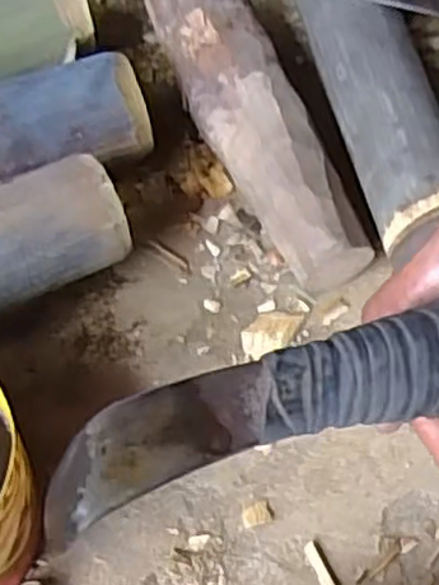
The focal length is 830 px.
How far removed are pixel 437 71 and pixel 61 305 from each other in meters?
0.325

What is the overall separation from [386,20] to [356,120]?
72mm

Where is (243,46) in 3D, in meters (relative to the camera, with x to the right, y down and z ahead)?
(0.015, -0.152, 0.566)

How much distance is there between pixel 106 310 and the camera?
542 mm

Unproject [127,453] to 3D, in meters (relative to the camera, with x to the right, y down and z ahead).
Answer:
(-0.027, 0.048, 0.244)

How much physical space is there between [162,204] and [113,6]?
185 mm

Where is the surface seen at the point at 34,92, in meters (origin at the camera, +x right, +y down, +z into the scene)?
(-0.112, -0.118, 0.533)

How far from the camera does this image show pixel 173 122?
626 mm

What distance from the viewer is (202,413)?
0.246m

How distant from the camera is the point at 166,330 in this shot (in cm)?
53.5

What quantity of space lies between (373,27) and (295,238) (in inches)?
6.05

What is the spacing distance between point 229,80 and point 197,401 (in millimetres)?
354

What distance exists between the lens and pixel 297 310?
54.3cm

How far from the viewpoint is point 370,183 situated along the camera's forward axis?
54.0 centimetres

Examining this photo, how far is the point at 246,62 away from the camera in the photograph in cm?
55.9

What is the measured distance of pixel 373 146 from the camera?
0.540 metres

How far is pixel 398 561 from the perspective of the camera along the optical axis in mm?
463
